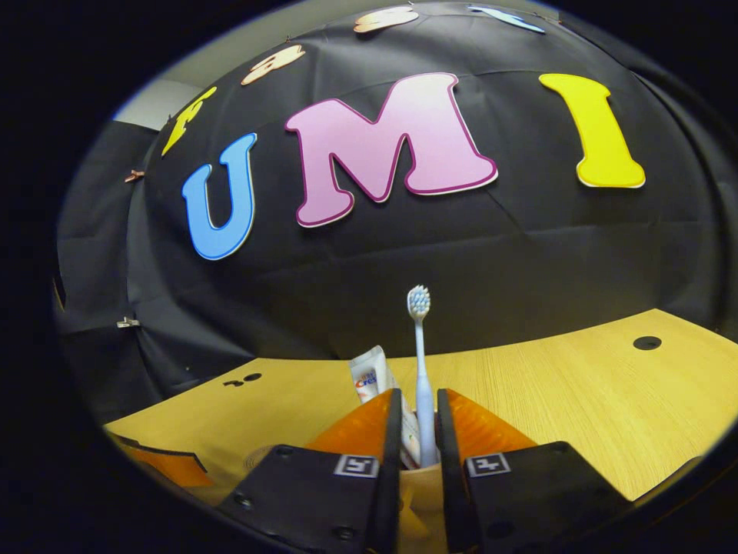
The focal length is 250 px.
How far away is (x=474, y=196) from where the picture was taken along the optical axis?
1.111 ft

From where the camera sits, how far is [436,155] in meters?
0.339

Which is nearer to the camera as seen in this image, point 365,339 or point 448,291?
point 448,291

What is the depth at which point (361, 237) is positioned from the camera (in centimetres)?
41.7

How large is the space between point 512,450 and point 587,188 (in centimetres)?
44.1

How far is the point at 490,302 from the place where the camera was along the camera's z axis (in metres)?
0.378

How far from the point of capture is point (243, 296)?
0.570 meters

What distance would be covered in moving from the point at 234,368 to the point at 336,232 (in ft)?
2.073

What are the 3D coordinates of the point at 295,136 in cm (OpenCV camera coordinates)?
(-16.1, -31.2, 40.2)

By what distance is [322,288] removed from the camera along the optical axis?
1.569ft

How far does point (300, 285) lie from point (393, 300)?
0.646ft

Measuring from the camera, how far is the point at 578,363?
8.87 inches

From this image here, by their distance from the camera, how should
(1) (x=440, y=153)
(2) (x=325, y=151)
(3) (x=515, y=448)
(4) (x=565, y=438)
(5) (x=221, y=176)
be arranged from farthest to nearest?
(5) (x=221, y=176)
(2) (x=325, y=151)
(1) (x=440, y=153)
(4) (x=565, y=438)
(3) (x=515, y=448)

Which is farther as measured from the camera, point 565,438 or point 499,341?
point 499,341

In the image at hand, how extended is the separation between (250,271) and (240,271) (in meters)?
0.041

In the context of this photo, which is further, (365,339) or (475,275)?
(365,339)

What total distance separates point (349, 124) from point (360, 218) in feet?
0.678

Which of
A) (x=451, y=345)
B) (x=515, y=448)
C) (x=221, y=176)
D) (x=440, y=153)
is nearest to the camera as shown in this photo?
(x=515, y=448)

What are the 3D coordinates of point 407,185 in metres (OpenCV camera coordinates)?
(0.055, -0.165, 0.366)

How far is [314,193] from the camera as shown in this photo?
0.415m

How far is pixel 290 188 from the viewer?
42.9 centimetres

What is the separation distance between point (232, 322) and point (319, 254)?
0.410m

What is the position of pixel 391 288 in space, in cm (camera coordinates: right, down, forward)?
(3.9, 2.4, 43.1)
